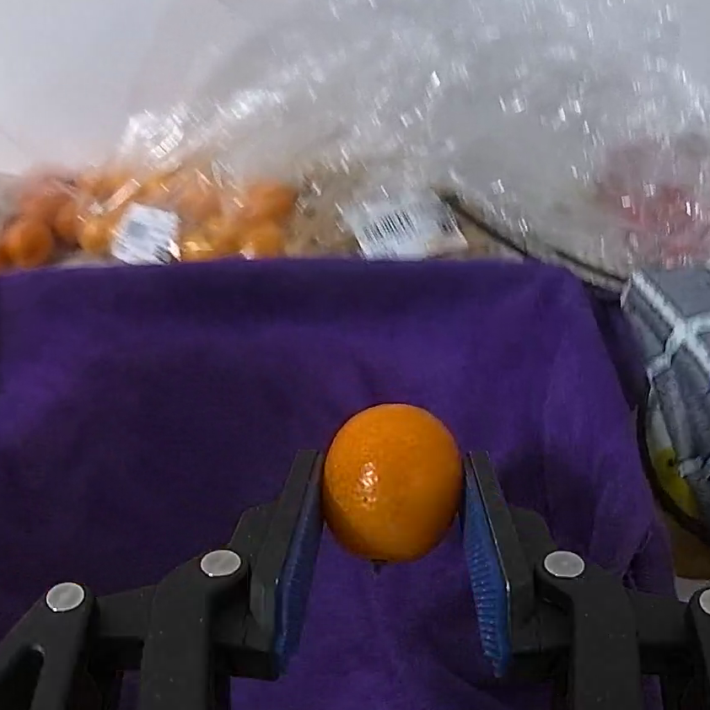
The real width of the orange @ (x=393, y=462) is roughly 1.2 inches.
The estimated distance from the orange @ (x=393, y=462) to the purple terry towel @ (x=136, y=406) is 6.4 inches.
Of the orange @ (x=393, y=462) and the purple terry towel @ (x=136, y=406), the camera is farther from the purple terry towel.
